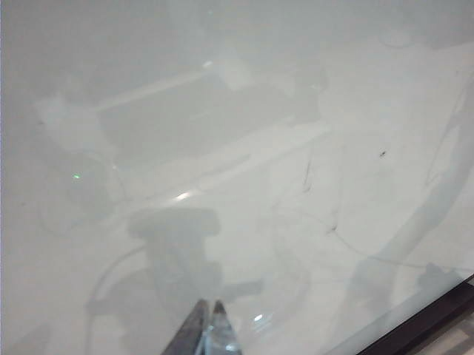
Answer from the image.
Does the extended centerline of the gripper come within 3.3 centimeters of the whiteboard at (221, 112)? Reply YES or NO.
YES
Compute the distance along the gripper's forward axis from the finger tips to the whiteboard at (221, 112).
22.5 centimeters
